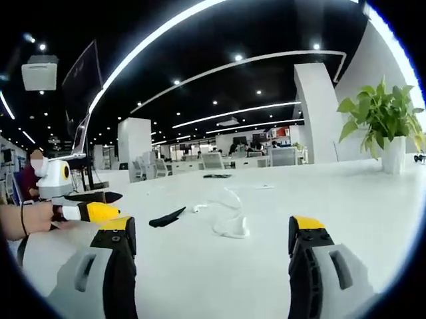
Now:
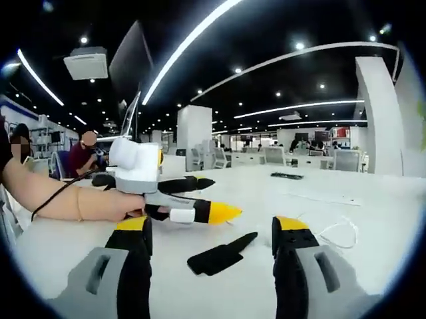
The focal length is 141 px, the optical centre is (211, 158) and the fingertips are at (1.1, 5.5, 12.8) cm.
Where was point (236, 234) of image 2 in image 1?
[174, 210]
